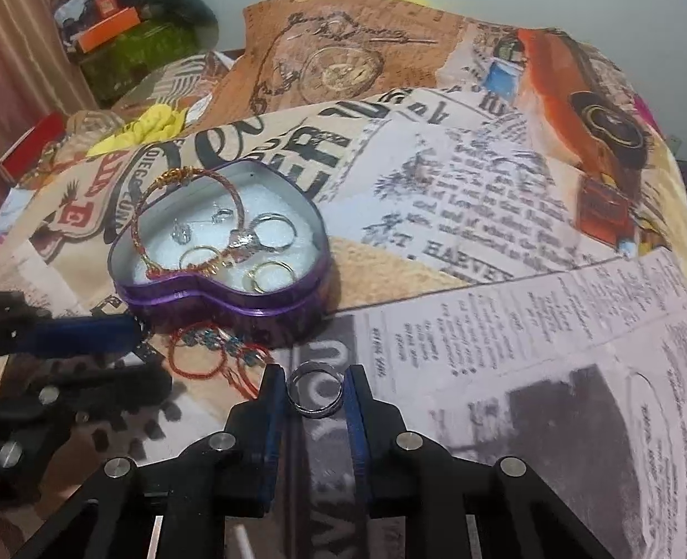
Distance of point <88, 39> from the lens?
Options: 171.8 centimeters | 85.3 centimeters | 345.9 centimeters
85.3 centimeters
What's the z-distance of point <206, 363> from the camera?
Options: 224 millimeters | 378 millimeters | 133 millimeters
133 millimeters
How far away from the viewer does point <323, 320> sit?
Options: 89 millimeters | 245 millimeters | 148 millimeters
148 millimeters
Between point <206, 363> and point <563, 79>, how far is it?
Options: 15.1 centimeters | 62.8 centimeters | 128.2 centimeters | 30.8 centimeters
62.8 centimeters
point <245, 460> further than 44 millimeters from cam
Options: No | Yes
Yes
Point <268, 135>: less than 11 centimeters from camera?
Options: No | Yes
No
